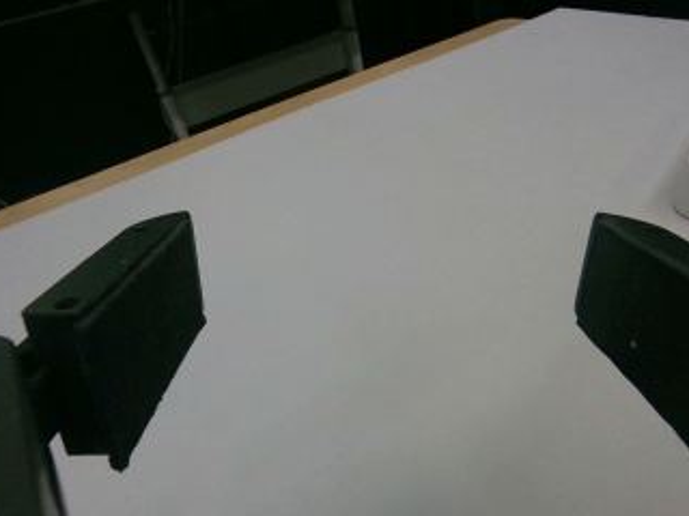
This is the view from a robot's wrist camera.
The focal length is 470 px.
Any idea how far the spot at 104,97 is from the spot at 26,168 in mm? Tell me briefly.

Best guess: 378 millimetres.

Tell me the distance from the camera to the spot at 291,375. Measure in mm. Answer in a sentence.

Its depth is about 230 millimetres.

Give me the depth of the spot at 104,97. Measure in mm. Tell me briefly.

1733 millimetres from the camera.

400 millimetres — is the spot at 349,239 closer than that to the camera? Return a boolean.

true

What depth would a depth sensor at the camera report for the spot at 431,400 in mm? Tell me briefly.

Roughly 203 millimetres.

between the spot at 26,168 and the spot at 304,82 which is further from camera
Tell me briefly.

Probably the spot at 26,168.

Is the spot at 431,127 at less than 600 millimetres from the camera? Return a boolean.

true

